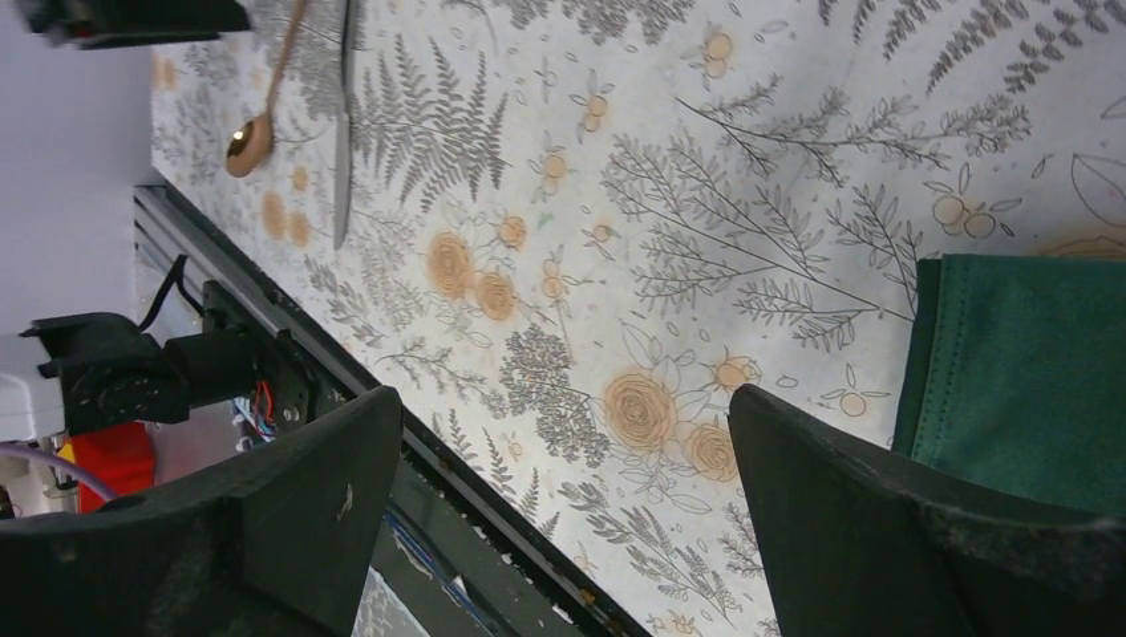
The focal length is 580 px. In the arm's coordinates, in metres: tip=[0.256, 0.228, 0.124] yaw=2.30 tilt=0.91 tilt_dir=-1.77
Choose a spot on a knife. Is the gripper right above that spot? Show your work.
Knife: pixel (341, 205)
Where the gripper would land: (742, 325)
Error right in the image ~ -0.289 m
Error up in the image ~ 0.055 m
Image right, in the arm's axes = (cos(yaw), sin(yaw)) = (cos(2.30), sin(2.30)) = (-0.666, 0.746)
Image up, in the arm's axes = (-sin(yaw), cos(yaw)) = (-0.746, -0.666)
Move = error right * image right + error up * image up = -0.289 * (-0.666, 0.746) + 0.055 * (-0.746, -0.666) = (0.151, -0.252) m
Goal = tip + move = (0.256, 0.228) + (0.151, -0.252) = (0.407, -0.024) m
Length of the move = sqrt(0.151**2 + (-0.252)**2) = 0.294 m
Lined up (within 0.02 m)? 0.294 >= 0.02, so no
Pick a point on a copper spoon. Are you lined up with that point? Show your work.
Copper spoon: pixel (251, 140)
Where the gripper would land: (742, 325)
Error right in the image ~ -0.393 m
Error up in the image ~ 0.106 m
Image right, in the arm's axes = (cos(yaw), sin(yaw)) = (cos(2.30), sin(2.30)) = (-0.666, 0.746)
Image up, in the arm's axes = (-sin(yaw), cos(yaw)) = (-0.746, -0.666)
Move = error right * image right + error up * image up = -0.393 * (-0.666, 0.746) + 0.106 * (-0.746, -0.666) = (0.183, -0.364) m
Goal = tip + move = (0.256, 0.228) + (0.183, -0.364) = (0.439, -0.136) m
Length of the move = sqrt(0.183**2 + (-0.364)**2) = 0.407 m
Lined up (within 0.02 m)? 0.407 >= 0.02, so no
